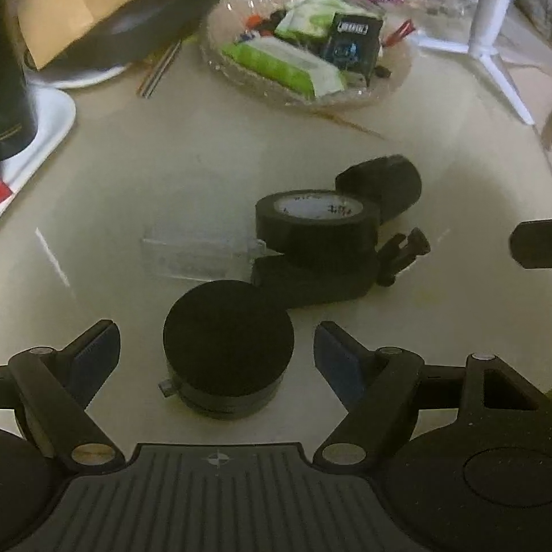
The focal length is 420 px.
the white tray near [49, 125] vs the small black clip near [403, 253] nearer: The small black clip
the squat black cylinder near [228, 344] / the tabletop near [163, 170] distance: 16.6 centimeters
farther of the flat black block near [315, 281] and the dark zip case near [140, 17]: The dark zip case
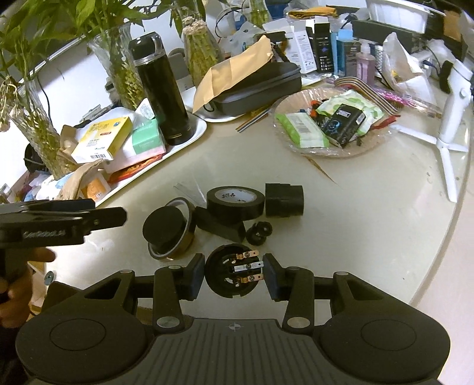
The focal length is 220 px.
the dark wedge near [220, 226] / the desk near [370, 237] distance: 18.7 centimeters
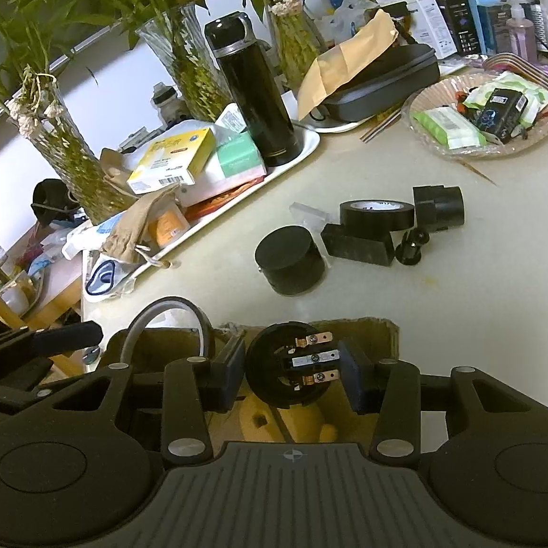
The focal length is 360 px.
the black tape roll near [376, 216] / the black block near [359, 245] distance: 3.1 centimeters
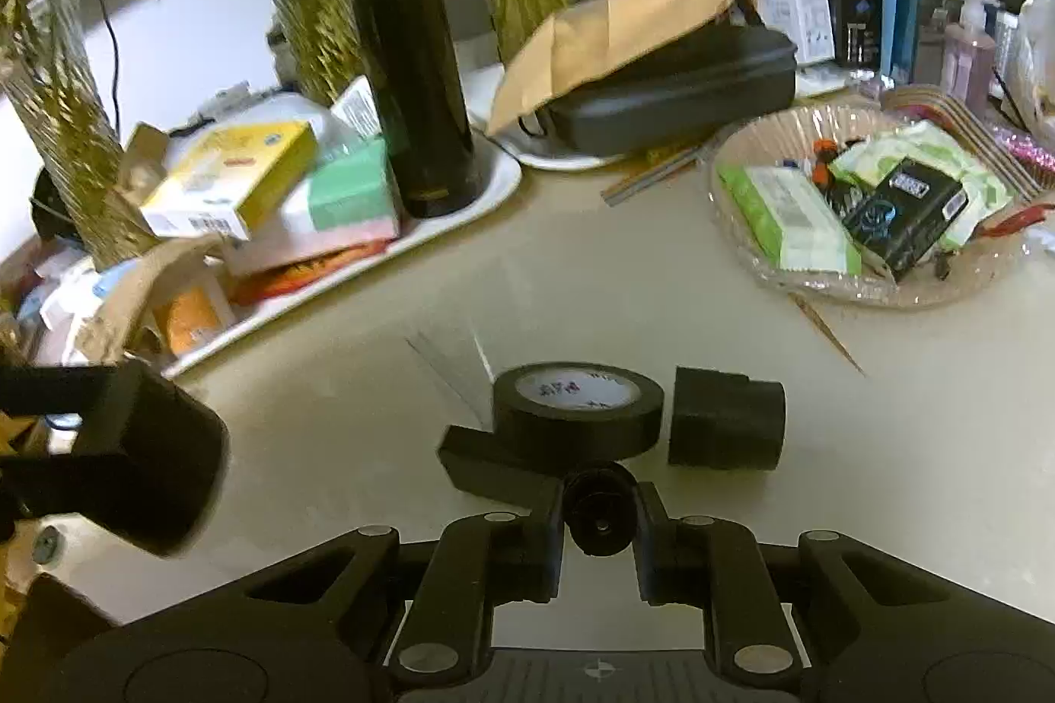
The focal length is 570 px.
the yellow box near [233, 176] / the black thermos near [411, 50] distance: 14.7 centimeters
